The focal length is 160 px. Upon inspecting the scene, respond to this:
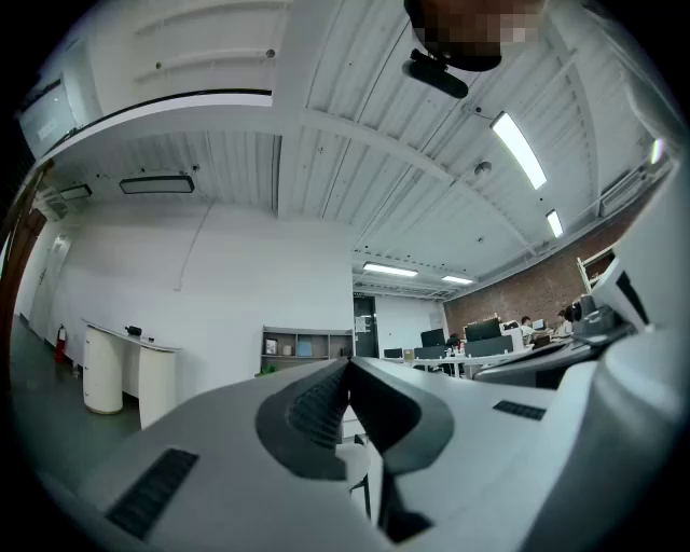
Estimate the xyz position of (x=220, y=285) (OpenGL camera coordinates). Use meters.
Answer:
(-1.295, -0.085, -1.442)

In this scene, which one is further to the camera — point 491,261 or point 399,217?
point 491,261

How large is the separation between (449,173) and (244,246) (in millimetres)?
2477

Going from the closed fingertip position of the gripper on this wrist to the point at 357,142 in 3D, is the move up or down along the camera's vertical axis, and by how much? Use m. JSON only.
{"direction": "up", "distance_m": 1.400}

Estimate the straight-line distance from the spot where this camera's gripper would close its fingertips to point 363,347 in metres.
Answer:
4.658

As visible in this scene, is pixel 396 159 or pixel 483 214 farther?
pixel 483 214

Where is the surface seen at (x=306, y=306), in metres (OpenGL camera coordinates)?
(-0.410, -0.318, -1.687)

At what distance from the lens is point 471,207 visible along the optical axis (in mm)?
2011

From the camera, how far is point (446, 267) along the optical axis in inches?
152.58

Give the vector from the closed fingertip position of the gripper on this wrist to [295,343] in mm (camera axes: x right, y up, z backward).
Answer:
(-466, -566, -1304)

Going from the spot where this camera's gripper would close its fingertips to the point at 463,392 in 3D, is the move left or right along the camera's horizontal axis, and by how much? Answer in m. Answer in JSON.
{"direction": "right", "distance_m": 0.043}

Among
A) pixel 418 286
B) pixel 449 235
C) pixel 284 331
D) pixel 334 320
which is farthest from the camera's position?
pixel 418 286

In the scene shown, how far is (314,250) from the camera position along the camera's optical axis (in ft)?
6.562

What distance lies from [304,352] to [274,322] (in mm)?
416

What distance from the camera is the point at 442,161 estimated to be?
144.7 cm

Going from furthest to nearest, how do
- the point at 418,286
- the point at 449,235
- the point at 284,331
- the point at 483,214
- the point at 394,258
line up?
the point at 418,286
the point at 394,258
the point at 449,235
the point at 483,214
the point at 284,331

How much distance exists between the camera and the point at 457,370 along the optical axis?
7.300 feet

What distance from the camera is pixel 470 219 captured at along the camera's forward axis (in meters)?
2.245

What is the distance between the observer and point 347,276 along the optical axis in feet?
6.604

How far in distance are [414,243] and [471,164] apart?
1698 millimetres

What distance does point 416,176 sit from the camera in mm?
1671

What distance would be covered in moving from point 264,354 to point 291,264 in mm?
994

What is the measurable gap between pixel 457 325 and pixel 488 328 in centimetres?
370.0

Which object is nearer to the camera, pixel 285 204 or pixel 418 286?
pixel 285 204

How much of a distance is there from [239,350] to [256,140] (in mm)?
2082

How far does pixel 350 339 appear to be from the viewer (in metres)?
1.637

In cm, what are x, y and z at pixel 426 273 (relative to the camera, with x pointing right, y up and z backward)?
(196.6, 9.0, -368.5)
